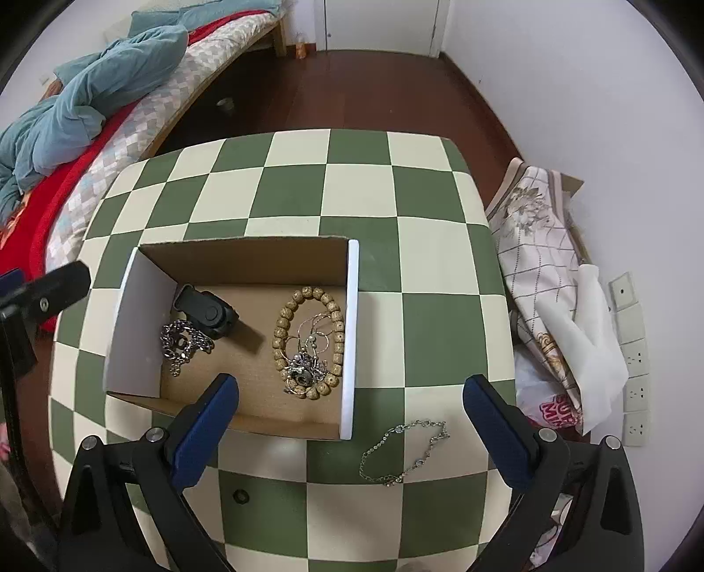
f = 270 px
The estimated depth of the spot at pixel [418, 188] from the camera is 0.277 m.
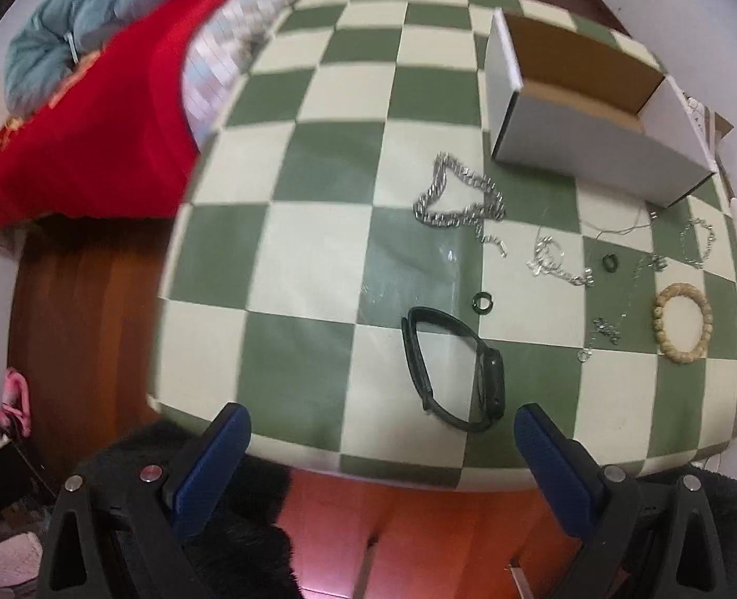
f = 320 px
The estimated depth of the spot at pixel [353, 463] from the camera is 0.179 m.
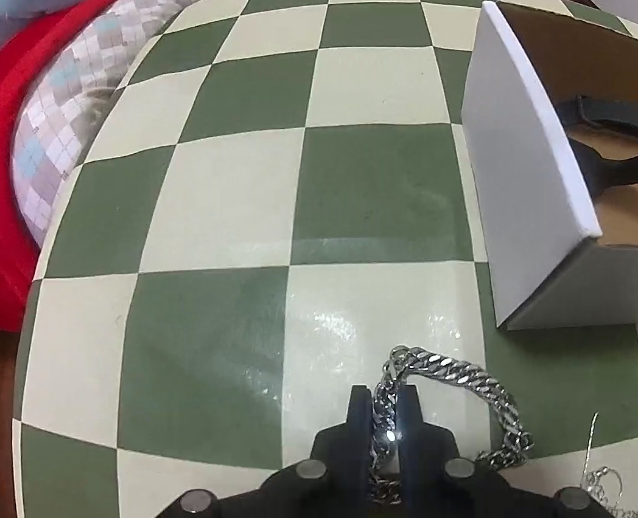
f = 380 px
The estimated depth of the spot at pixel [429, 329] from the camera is 0.133 m.
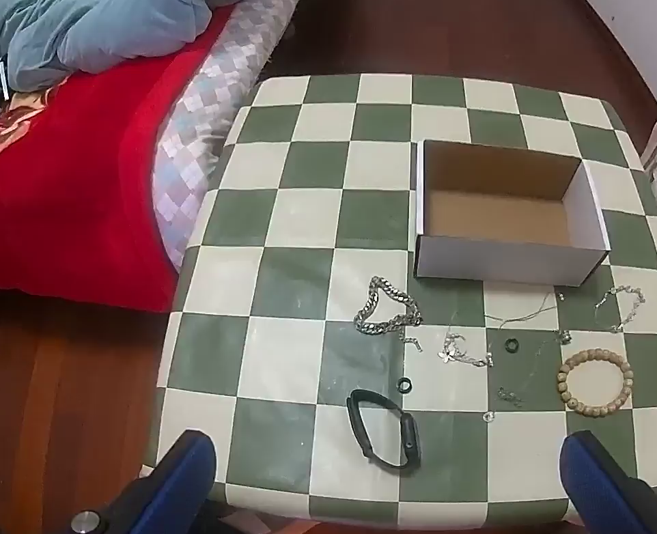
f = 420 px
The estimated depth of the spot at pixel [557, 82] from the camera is 1.239 m.
